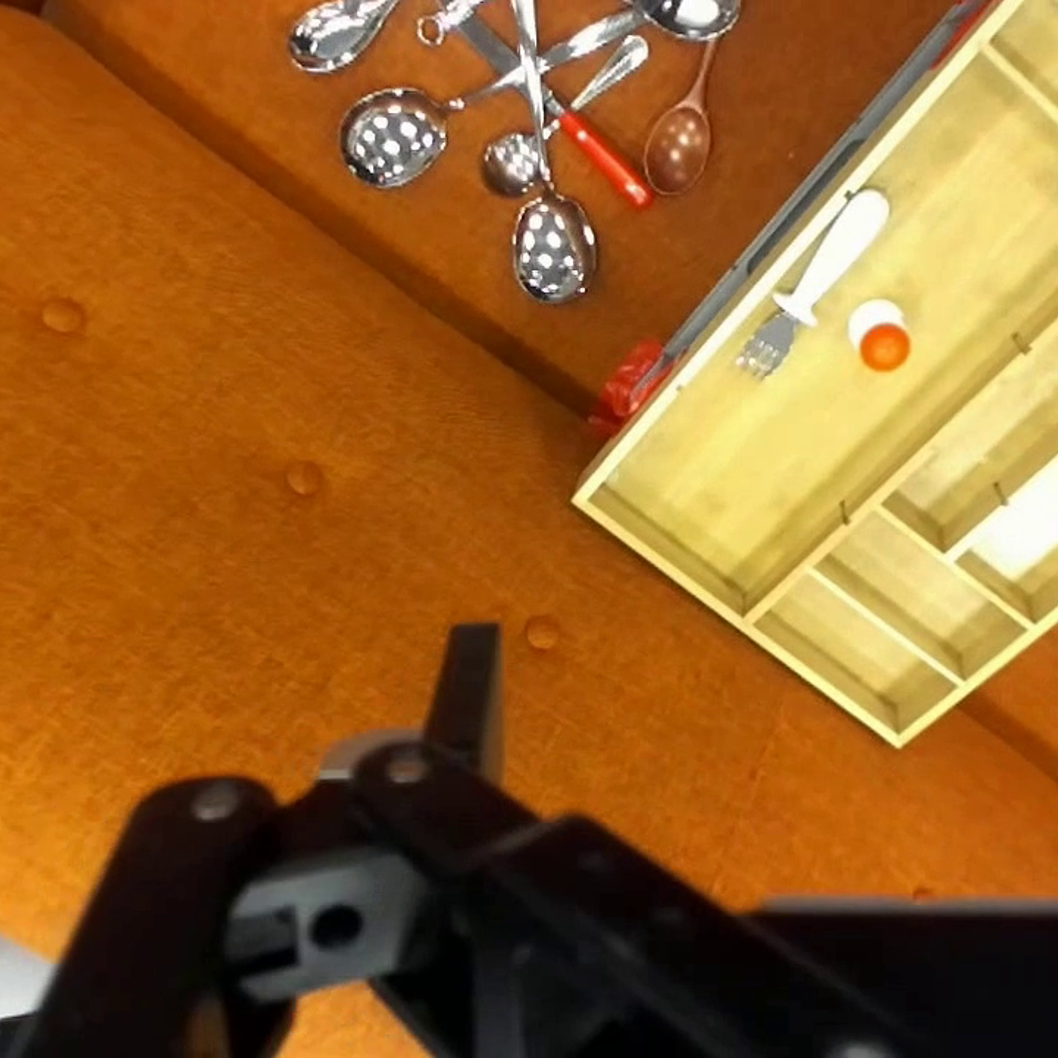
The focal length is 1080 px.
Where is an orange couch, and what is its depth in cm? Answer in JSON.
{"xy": [113, 445], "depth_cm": 63.2}
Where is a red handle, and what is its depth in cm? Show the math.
Pixel: (604, 156)
Endpoints: (564, 112), (648, 205)
Size in the image = sqrt((648 - 564)**2 + (205 - 112)**2) = 125 px
Physical size ~ 8.7 cm
Depth = focal length * physical size / size in the image = 1080 * 8.7 / 125 = 75.2 cm
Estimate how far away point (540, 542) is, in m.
0.743
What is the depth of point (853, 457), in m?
0.732
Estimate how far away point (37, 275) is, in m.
0.652
